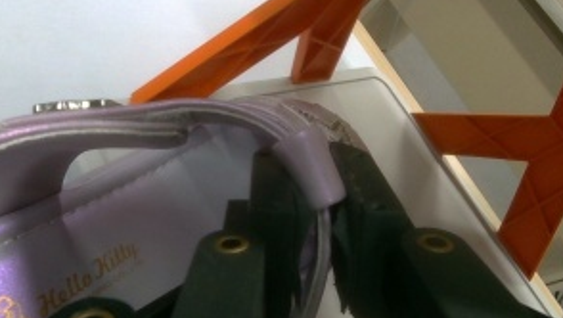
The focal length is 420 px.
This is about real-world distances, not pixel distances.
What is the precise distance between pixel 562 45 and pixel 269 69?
4.557 ft

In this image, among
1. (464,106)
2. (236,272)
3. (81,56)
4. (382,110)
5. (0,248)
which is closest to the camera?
(236,272)

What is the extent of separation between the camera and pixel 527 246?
299 mm

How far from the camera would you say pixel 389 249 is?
7.8 centimetres

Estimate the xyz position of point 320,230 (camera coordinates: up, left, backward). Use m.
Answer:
(-0.016, -0.009, -0.092)

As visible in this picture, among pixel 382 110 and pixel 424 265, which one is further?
pixel 382 110

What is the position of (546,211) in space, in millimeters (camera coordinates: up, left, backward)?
(-36, -179, -285)

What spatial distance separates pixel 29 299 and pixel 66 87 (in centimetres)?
10.0

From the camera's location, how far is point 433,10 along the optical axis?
150.3cm

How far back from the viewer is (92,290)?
4.32 inches

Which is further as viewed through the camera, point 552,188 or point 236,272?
point 552,188

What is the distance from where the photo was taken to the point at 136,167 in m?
0.15

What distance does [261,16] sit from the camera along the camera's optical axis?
0.543 feet

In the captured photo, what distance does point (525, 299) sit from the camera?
11.31 inches

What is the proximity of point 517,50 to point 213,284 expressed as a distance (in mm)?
1573

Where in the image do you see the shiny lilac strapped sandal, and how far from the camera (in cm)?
(102, 207), 13.4 cm

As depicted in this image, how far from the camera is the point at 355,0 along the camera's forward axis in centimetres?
19.5

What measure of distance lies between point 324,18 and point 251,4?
11.3 cm
